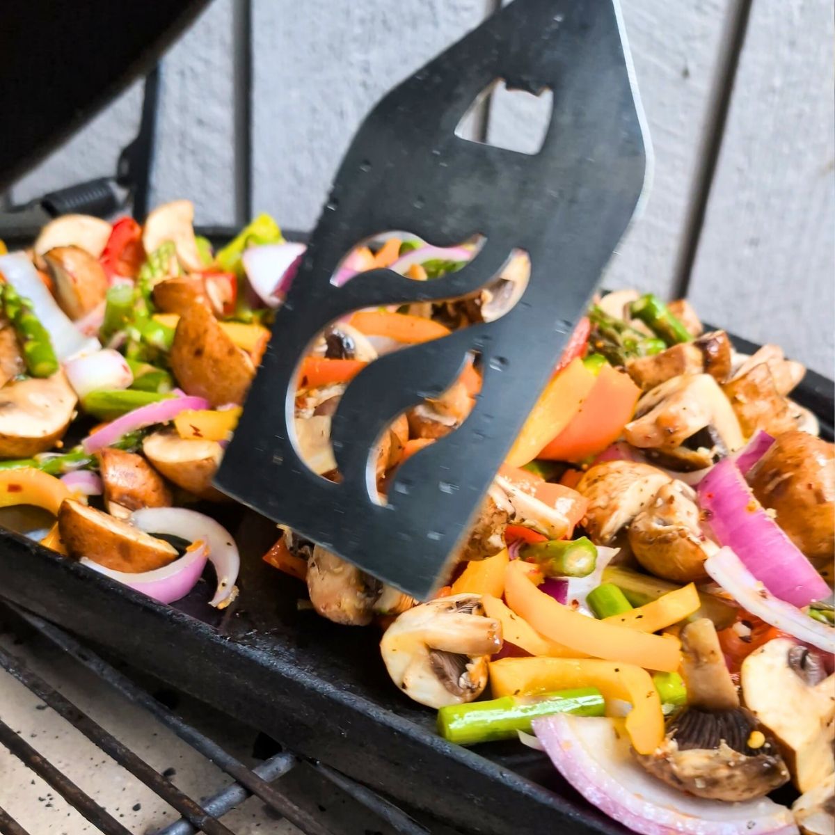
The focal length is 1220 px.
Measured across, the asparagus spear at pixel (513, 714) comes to 0.4 in.
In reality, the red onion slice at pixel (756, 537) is 0.6 in wide.
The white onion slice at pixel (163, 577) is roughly 0.4 in across.
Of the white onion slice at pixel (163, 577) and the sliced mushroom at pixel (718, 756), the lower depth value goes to the sliced mushroom.
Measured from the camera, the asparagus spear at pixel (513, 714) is 13.3 in away.
